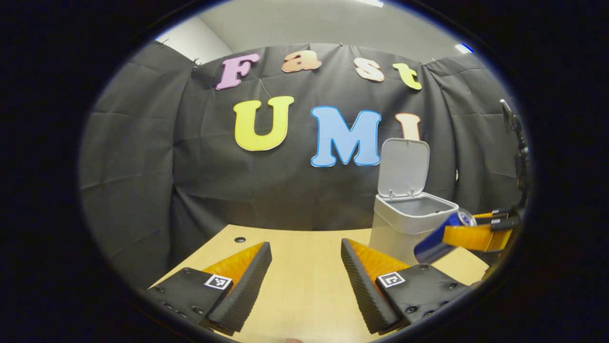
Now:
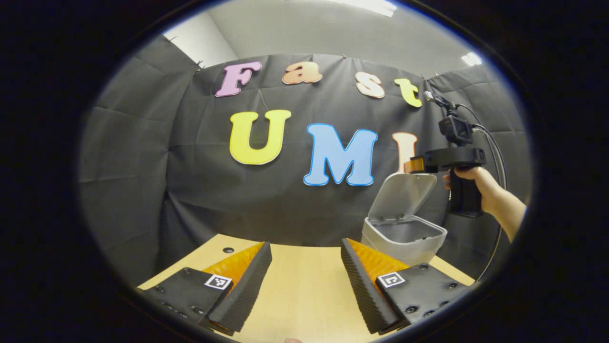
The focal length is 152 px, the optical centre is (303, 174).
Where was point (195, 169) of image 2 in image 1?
[201, 161]
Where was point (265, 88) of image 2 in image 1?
[265, 78]
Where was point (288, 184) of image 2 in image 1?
[296, 167]
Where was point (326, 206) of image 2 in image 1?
[335, 188]
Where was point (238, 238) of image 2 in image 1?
[248, 227]
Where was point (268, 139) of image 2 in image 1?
[272, 125]
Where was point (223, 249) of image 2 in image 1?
[235, 240]
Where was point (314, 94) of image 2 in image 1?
[315, 79]
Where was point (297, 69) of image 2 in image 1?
[295, 58]
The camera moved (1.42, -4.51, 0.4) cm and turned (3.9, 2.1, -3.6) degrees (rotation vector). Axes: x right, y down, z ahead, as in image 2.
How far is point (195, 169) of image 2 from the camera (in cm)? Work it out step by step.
In image 1: (201, 161)
Lens distortion: too large to triangulate
Depth ≈ 77.1 cm
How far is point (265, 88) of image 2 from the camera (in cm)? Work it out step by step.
In image 1: (265, 78)
Lens distortion: too large to triangulate
Depth ≈ 80.0 cm
